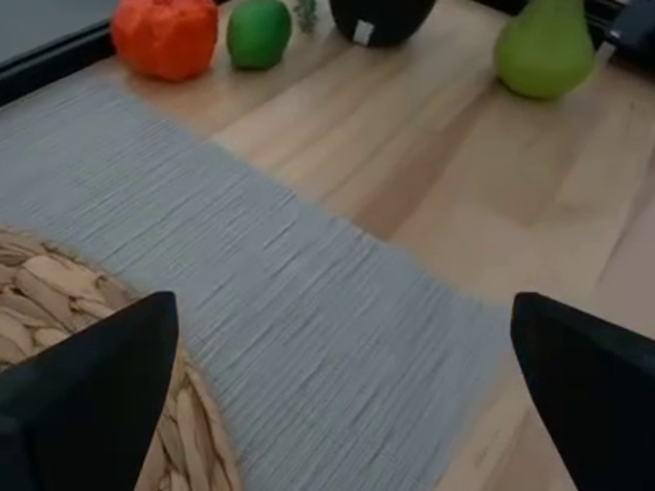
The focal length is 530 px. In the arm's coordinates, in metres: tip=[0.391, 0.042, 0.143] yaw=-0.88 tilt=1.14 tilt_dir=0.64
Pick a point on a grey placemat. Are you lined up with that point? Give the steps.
Grey placemat: pixel (266, 289)
Spot straight below the gripper: below the picture
Gap right in the picture ≈ -0.015 m
Gap up in the picture ≈ 0.117 m
Picture right, in the arm's axes = (cos(yaw), sin(yaw)) = (cos(-0.88), sin(-0.88)) = (0.637, -0.771)
Picture up, in the arm's axes = (-sin(yaw), cos(yaw)) = (0.771, 0.637)
Move = gap right * picture right + gap up * picture up = -0.015 * (0.637, -0.771) + 0.117 * (0.771, 0.637) = (0.081, 0.086) m
New position = tip + move = (0.391, 0.042) + (0.081, 0.086) = (0.472, 0.128) m
Distance to move = sqrt(0.081^2 + 0.086^2) = 0.118 m
Lined up (within 0.02 m)? 0.118 >= 0.02, so no
